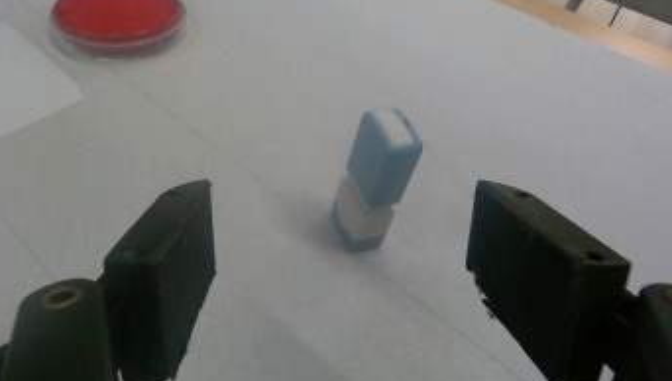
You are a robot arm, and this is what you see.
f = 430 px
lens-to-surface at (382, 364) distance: 6.2 inches.
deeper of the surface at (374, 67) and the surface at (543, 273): The surface at (374, 67).
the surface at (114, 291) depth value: 2.6 inches.
